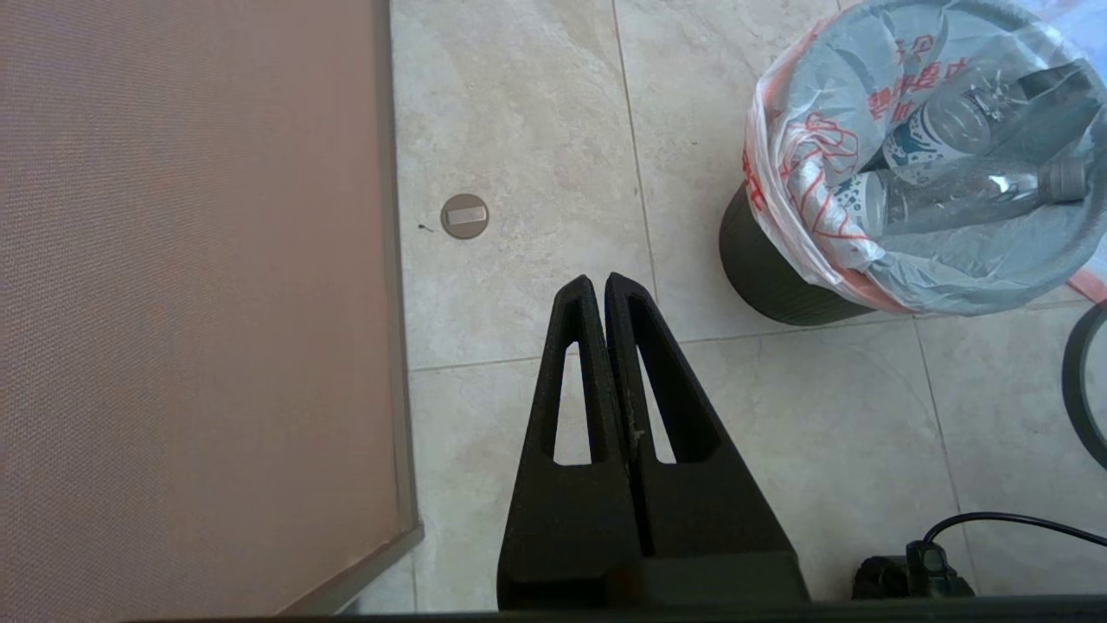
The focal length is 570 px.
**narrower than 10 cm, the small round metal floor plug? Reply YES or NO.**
YES

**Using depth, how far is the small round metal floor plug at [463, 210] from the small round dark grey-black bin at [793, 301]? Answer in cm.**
39.8

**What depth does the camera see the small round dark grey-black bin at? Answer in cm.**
57.8

